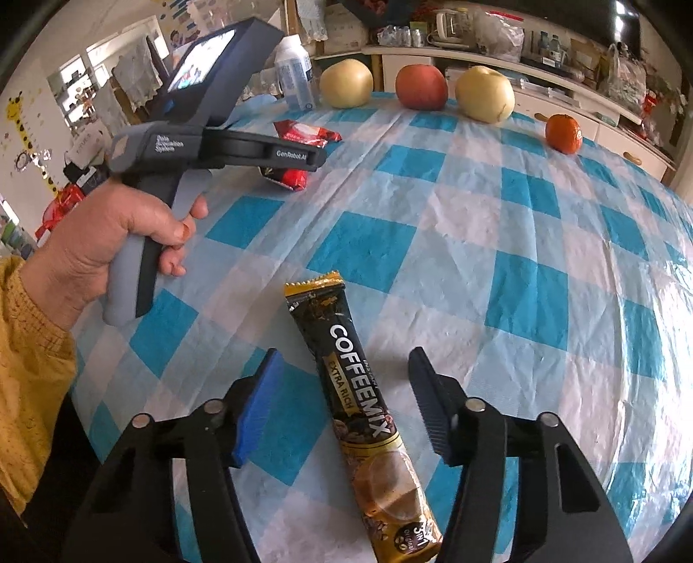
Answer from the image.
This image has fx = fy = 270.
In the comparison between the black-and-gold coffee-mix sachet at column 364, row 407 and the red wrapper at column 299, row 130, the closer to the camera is the black-and-gold coffee-mix sachet.
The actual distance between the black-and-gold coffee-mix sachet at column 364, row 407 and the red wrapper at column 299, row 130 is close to 23.9 cm.
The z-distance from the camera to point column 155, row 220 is 12.2 cm.
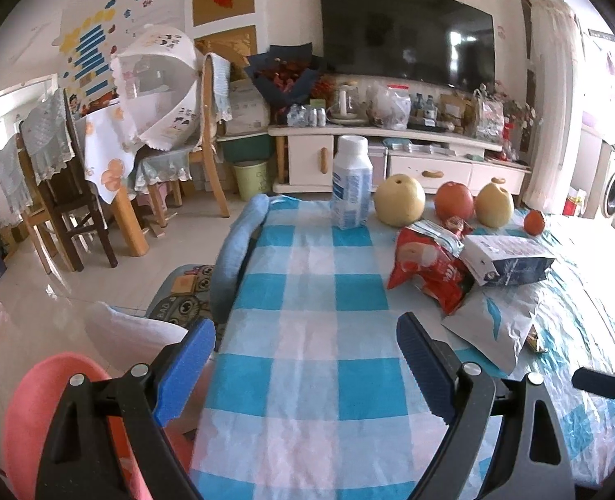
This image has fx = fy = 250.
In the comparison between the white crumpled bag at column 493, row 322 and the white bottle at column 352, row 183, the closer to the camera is the white crumpled bag.
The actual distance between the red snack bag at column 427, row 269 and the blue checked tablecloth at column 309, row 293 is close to 13.1 cm.
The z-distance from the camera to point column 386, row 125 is 117.8 cm.
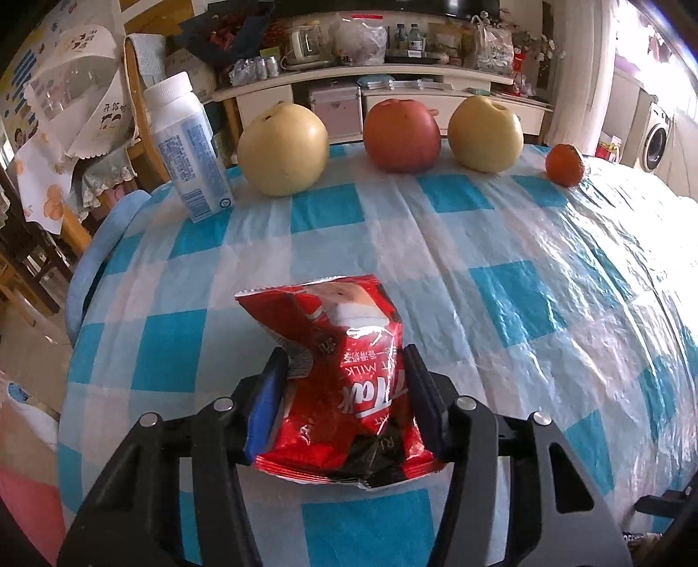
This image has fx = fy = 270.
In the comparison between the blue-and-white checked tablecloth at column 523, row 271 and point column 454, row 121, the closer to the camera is the blue-and-white checked tablecloth at column 523, row 271.
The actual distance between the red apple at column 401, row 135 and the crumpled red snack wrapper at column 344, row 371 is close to 19.3 cm.
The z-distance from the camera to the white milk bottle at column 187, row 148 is 16.4 cm.
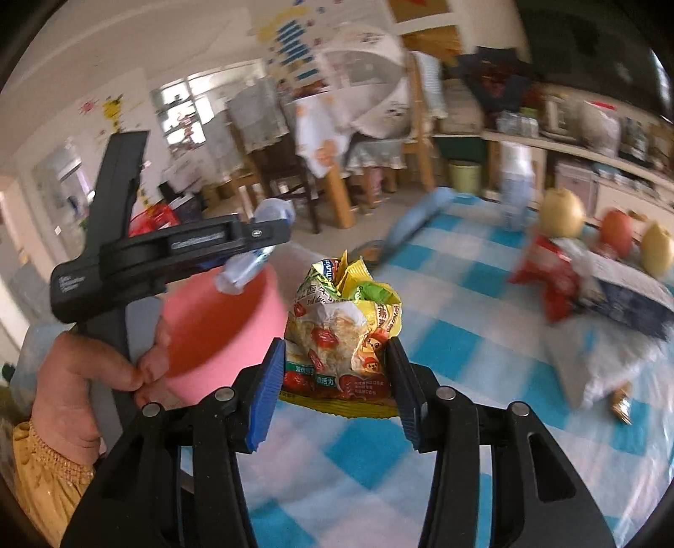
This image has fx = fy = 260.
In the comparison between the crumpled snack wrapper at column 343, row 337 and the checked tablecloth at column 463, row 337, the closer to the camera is the crumpled snack wrapper.
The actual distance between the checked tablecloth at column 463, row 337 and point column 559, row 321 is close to 11.0 cm.
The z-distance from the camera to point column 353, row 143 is 134.2 cm.
